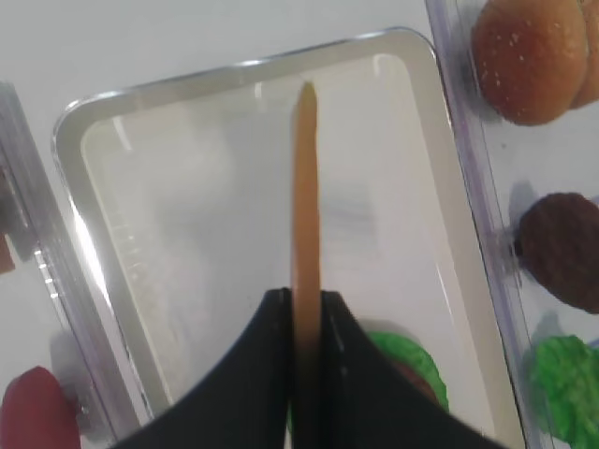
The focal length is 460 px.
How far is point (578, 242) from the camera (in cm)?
31.8
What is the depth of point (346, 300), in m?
0.341
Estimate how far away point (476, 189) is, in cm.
35.4
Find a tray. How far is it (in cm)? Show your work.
Pixel: (175, 166)
Endpoints: (115, 315), (475, 233)
Size in pixels = sqrt((475 - 115)^2 + (315 - 233)^2) = 369 px
Actual size: about 26.2 cm
Depth = focal length * actual size / size in pixels = 460 * 26.2 / 369 = 32.7 cm
